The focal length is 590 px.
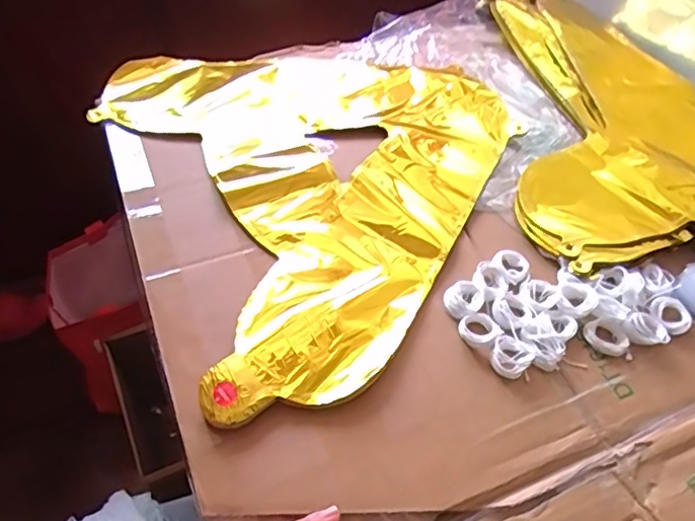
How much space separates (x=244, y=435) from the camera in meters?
0.37

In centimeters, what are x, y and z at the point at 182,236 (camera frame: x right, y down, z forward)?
(-13.1, -1.9, 46.6)

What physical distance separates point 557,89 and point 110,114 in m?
0.45

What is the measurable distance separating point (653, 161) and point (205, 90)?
1.415 ft

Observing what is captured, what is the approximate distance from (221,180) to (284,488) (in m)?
0.26

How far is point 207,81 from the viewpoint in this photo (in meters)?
0.58

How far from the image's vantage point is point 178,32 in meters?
1.03

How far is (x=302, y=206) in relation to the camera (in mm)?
480

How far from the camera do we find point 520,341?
0.41 metres

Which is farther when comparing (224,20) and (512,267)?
(224,20)

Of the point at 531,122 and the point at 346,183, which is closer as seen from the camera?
the point at 346,183

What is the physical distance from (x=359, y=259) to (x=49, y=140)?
2.759 ft

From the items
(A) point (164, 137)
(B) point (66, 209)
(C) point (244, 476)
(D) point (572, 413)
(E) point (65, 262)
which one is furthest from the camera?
(B) point (66, 209)

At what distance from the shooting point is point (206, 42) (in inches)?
42.58

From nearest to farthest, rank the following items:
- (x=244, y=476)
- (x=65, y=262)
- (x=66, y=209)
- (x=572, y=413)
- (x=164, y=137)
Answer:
(x=244, y=476)
(x=572, y=413)
(x=164, y=137)
(x=65, y=262)
(x=66, y=209)

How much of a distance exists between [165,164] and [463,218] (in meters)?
0.27

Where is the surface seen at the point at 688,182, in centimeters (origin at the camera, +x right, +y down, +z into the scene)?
(30.1, -6.9, 51.7)

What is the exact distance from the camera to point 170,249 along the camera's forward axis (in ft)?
1.49

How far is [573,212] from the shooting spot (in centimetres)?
49.1

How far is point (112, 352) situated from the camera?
36.01 inches

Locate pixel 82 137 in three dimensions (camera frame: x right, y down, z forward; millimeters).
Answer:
(-481, -224, 1063)

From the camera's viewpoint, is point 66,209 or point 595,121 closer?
point 595,121

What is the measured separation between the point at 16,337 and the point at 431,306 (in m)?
1.10
